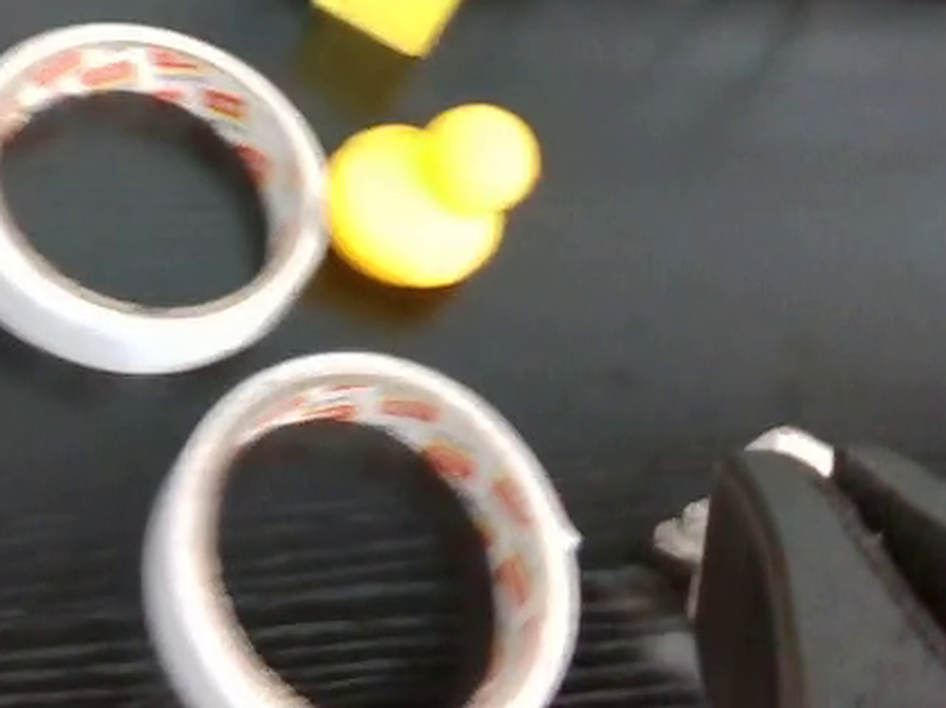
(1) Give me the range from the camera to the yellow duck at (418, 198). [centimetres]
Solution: 35.6 centimetres
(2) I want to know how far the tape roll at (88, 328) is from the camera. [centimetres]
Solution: 31.2 centimetres
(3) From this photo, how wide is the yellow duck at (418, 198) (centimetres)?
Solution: 5.5 centimetres
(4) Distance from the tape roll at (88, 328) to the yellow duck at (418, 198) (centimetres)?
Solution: 9.7 centimetres
